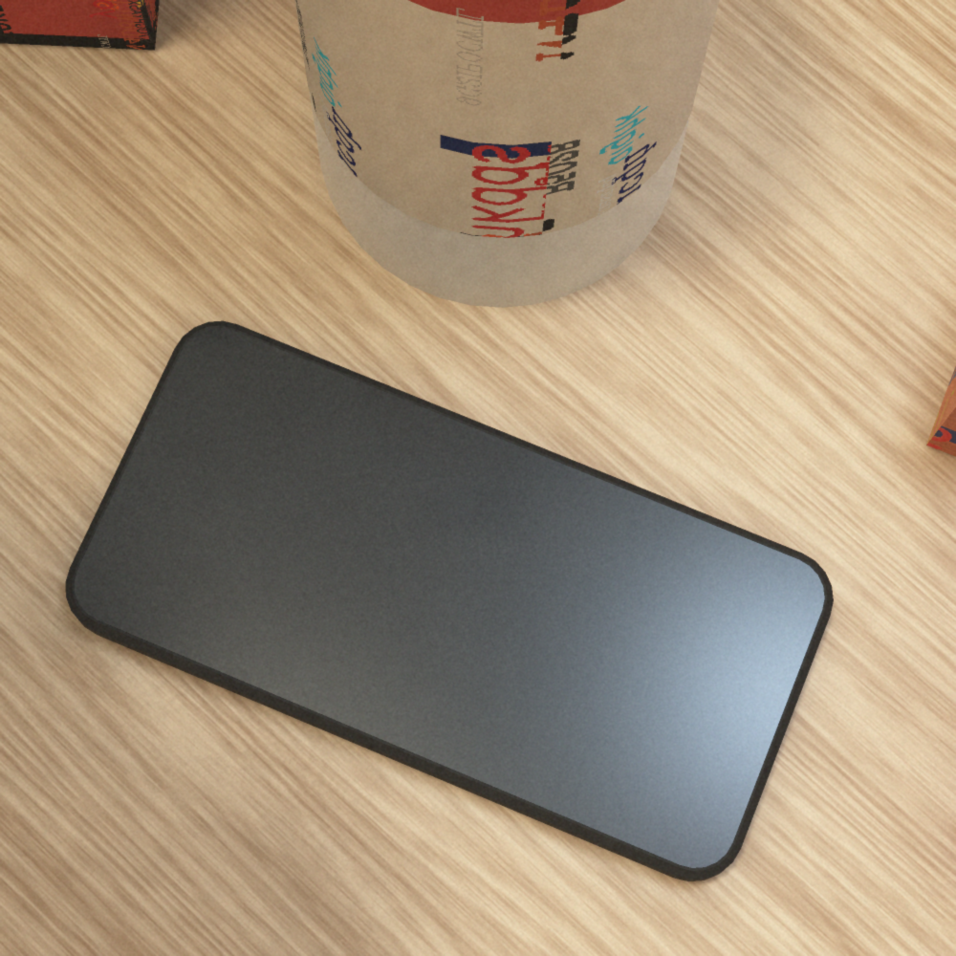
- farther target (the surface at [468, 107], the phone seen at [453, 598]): phone seen at [453, 598]
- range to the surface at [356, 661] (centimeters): 42.2
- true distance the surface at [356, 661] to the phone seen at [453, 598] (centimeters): 2.2
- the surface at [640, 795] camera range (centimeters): 41.6
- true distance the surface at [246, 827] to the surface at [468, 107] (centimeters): 15.1
